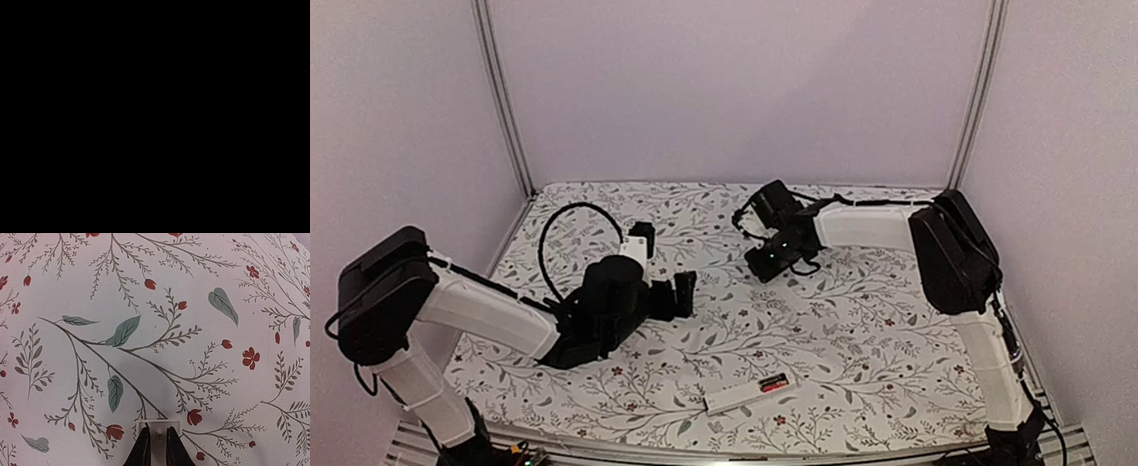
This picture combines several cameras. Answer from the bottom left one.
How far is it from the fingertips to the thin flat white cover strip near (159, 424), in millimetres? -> 7
